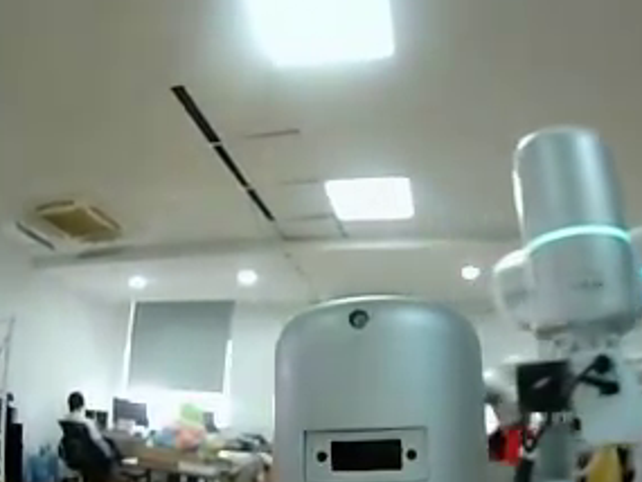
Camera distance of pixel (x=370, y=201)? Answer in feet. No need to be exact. I'd estimate 12 feet.
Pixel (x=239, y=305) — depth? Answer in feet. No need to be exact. Around 18 feet.
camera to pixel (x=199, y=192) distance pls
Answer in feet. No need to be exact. Depth: 12 feet.
